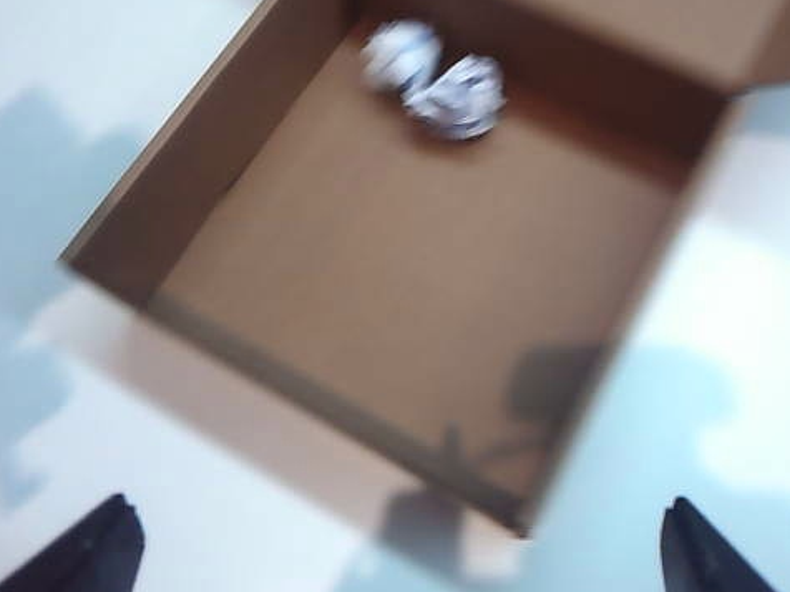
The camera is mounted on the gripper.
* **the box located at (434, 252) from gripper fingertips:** 25.2 centimeters
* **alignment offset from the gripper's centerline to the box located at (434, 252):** left: 1.5 centimeters; down: 10.8 centimeters
